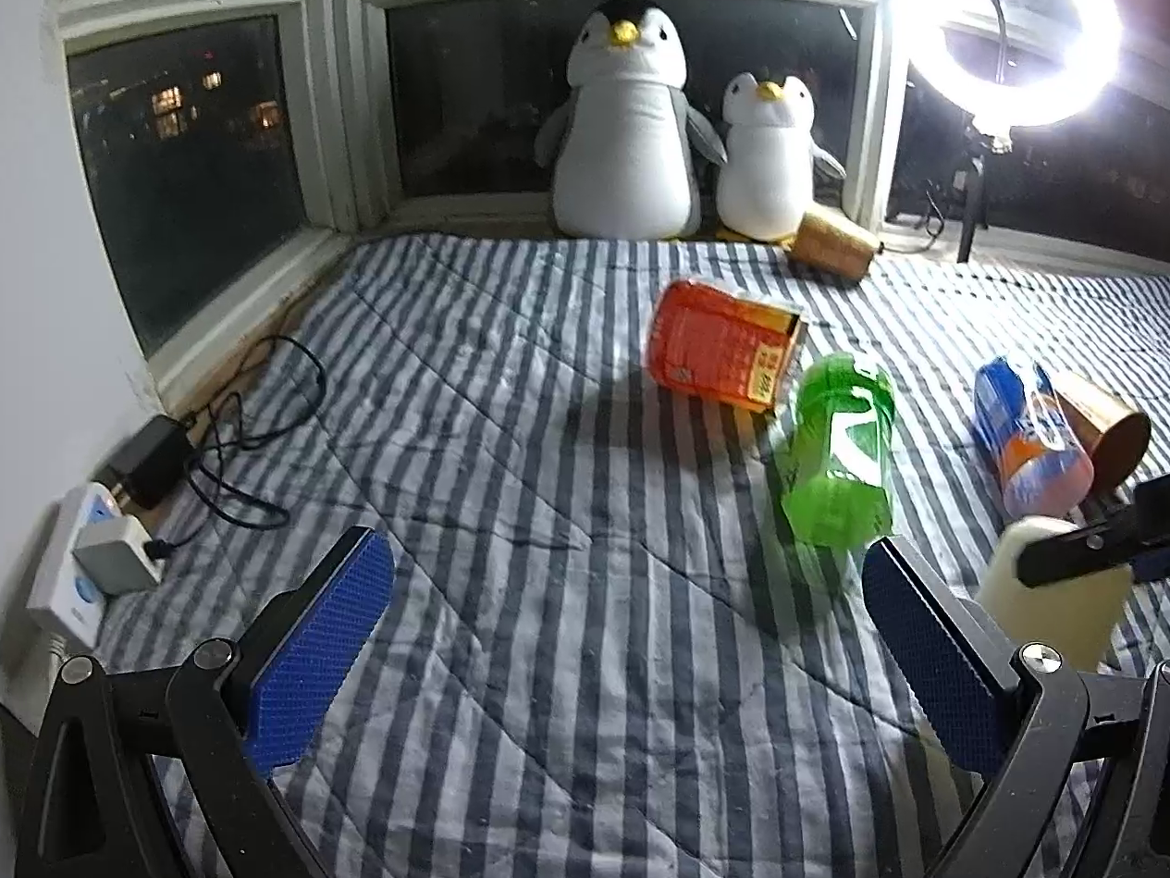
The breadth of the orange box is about 3.7 inches.
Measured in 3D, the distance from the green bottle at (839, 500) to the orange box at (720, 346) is 5.2 inches.
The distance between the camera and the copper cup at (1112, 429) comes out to 12.5 inches.
